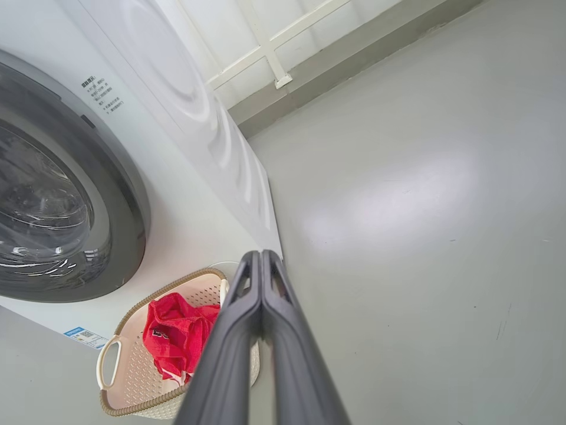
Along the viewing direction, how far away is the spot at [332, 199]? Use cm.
Roughly 81.0 cm
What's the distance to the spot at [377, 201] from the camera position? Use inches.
Roughly 28.8 in
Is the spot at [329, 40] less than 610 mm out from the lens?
No
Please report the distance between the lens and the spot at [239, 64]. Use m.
Roughly 1.284 m
